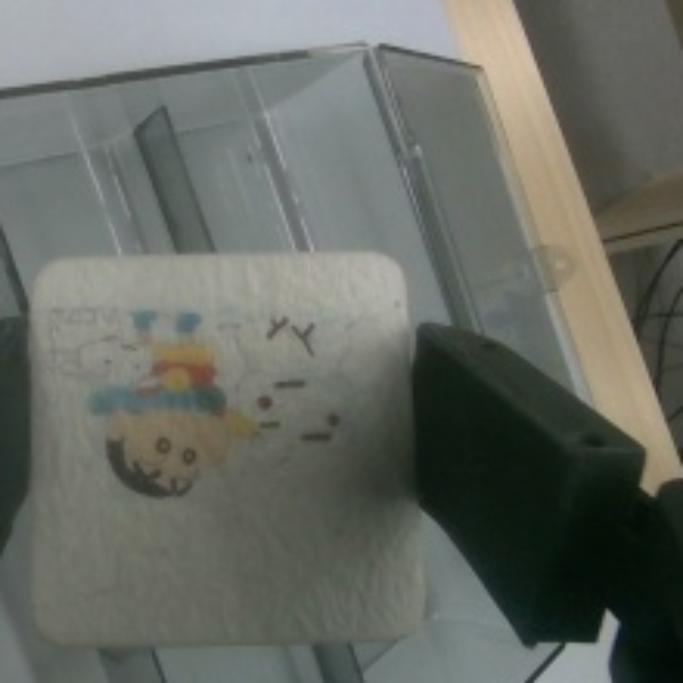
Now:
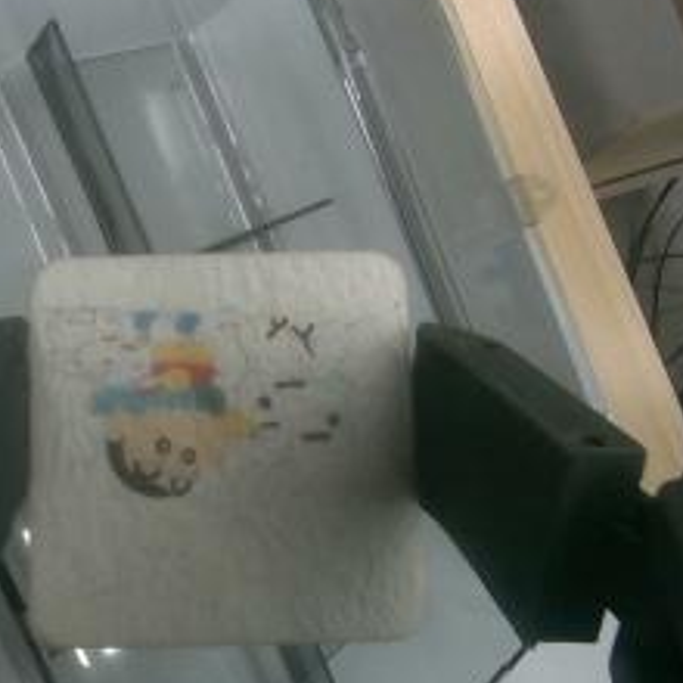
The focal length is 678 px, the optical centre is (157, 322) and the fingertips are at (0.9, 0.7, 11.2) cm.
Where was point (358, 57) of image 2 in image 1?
[415, 148]
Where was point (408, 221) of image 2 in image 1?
[442, 267]
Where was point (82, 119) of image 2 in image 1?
[175, 181]
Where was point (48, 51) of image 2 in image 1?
[154, 129]
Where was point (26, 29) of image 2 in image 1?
[137, 112]
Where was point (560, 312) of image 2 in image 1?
[573, 370]
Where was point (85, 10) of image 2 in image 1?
[187, 98]
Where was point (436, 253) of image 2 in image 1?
[466, 298]
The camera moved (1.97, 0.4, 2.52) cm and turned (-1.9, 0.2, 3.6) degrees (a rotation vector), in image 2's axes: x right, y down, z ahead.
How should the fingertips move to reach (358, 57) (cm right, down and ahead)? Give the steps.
In image 1: (415, 148)
Lens distortion: small
Without the rotation = (415, 148) rotated by (1.9, -0.2, -3.6) degrees = (403, 108)
Parallax in y = 108 − 57 = 51 px
Pixels from centre = 108 − 322 = -214 px
Depth = (focal length × move down − pixels from centre × move ahead) ÷ parallax = (678 × 0.4 − (-214) × 2.52) ÷ 51 = (271.2 − (-539.28)) ÷ 51 = 810.48 ÷ 51 = 15.9 cm
Right of the camera = (x − centre x) × depth ÷ focal length = (358 − 157) × 15.9 ÷ 678 = 4.7 cm
Down from the camera = (y − centre y) × depth ÷ focal length = (57 − 322) × 15.9 ÷ 678 = -6.2 cm
From the fingertips = (right, down, depth) − fingertips = (4.7, -6.2, 15.9) − (0.9, 0.7, 11.2) = (3.8, -6.9, 4.7) cm
Would the fingertips close on that exact spot? no
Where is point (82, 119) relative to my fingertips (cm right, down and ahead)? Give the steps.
In image 1: (175, 181)
Lens distortion: small
Without the rotation = (175, 181) rotated by (1.9, -0.2, -3.6) degrees = (163, 157)
Parallax in x = 163 − 82 = 81 px
Pixels from centre = 163 − 157 = 6 px
Depth = (focal length × move right − pixels from centre × move ahead) ÷ parallax = (678 × 1.97 − 6 × 2.52) ÷ 81 = (1335.66 − 15.12) ÷ 81 = 1320.54 ÷ 81 = 16.3 cm
Right of the camera = (x − centre x) × depth ÷ focal length = (82 − 157) × 16.3 ÷ 678 = -1.8 cm
Down from the camera = (y − centre y) × depth ÷ focal length = (119 − 322) × 16.3 ÷ 678 = -4.9 cm
From the fingertips = (right, down, depth) − fingertips = (-1.8, -4.9, 16.3) − (0.9, 0.7, 11.2) = (-2.7, -5.6, 5.1) cm
Would the fingertips close on that exact spot? no
